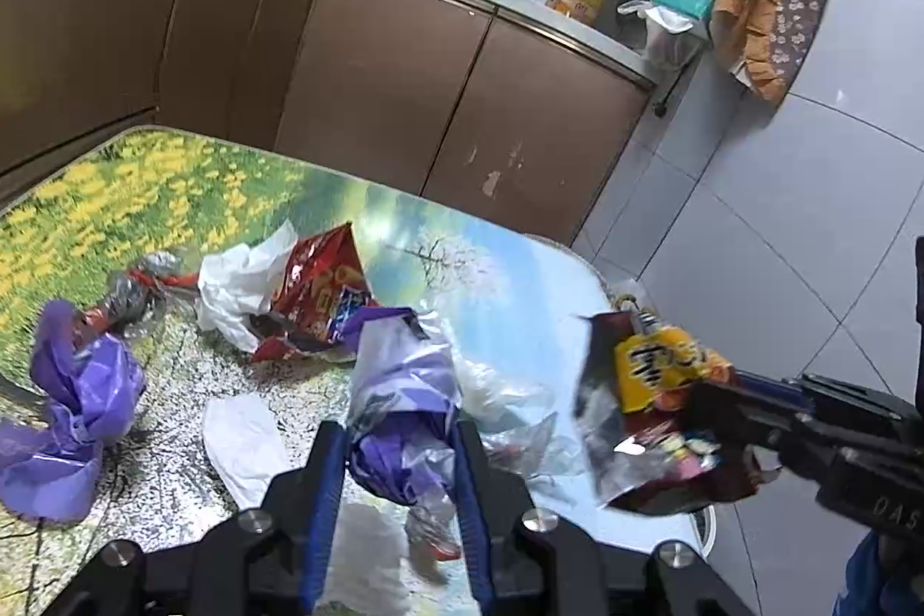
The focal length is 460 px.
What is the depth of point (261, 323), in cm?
25.1
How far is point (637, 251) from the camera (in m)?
1.039
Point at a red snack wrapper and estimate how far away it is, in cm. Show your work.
Position in the image: (323, 287)
Endpoints: (289, 255), (321, 352)
Size in pixels = √((321 - 289)² + (352 - 255)²) = 102 px
Actual size ≈ 5.9 cm
Distance = focal length · actual size / size in pixels = 460 · 5.9 / 102 = 26.6 cm
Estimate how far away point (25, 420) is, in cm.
17.0
